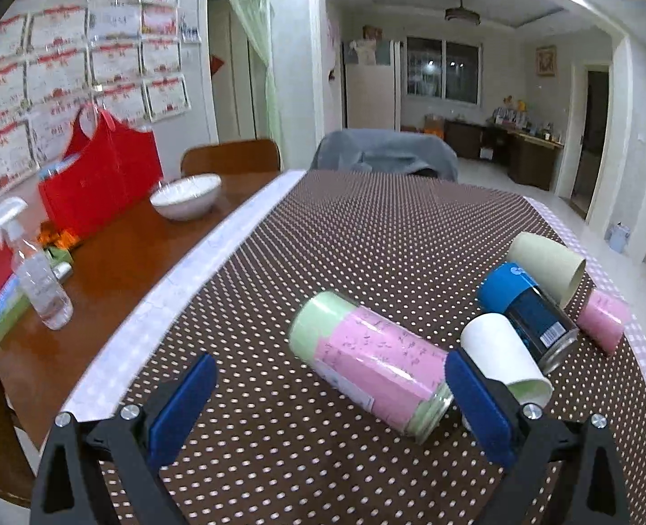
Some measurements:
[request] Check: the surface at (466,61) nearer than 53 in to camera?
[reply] Nope
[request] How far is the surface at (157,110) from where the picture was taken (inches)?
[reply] 36.3 in
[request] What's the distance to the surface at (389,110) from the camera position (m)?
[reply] 3.264 m
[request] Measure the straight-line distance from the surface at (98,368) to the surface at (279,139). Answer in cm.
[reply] 229.0 cm
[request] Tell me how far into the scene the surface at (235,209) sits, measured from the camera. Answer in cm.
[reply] 55.2 cm
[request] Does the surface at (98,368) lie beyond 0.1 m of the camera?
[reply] Yep
